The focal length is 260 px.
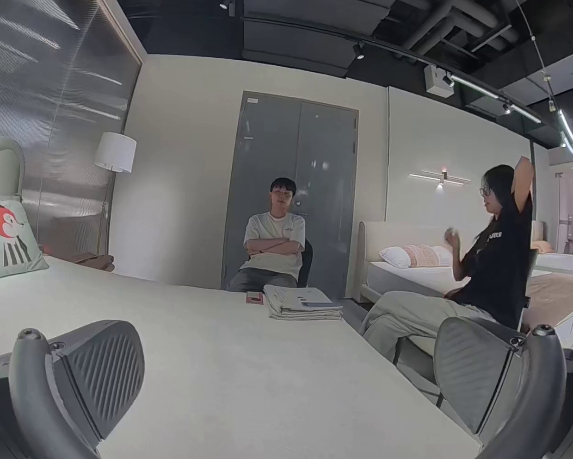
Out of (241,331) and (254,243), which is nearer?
(241,331)

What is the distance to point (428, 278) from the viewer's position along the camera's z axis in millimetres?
1998

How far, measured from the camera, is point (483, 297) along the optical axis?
2.937 ft

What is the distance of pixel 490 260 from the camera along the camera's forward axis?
0.92 meters

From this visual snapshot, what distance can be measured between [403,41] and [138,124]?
364.4 centimetres

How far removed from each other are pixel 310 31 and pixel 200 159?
1813 mm

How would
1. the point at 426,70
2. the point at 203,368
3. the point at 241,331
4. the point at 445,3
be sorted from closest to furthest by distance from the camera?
the point at 203,368
the point at 241,331
the point at 445,3
the point at 426,70

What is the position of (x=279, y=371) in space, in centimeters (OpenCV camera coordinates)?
(-2.1, 37.1, 62.7)

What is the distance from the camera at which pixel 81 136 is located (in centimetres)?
180.1

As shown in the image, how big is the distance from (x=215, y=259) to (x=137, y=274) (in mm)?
952

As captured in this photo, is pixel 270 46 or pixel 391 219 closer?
pixel 270 46

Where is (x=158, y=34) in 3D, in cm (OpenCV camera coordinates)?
(-174.1, -250.5, 255.1)

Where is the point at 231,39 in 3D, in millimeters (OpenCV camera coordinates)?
(-721, -2357, 2673)

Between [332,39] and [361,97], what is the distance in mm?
951

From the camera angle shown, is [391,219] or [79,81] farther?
[391,219]

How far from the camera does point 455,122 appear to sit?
3.19 meters

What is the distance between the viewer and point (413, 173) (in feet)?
10.21

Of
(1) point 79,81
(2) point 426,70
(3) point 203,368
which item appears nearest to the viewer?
(3) point 203,368

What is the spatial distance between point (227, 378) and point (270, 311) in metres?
0.48

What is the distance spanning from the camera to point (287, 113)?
285.4 centimetres

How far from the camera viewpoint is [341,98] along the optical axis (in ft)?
9.63

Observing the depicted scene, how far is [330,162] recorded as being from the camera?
2.96m

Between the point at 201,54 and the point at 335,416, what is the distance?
3.54m
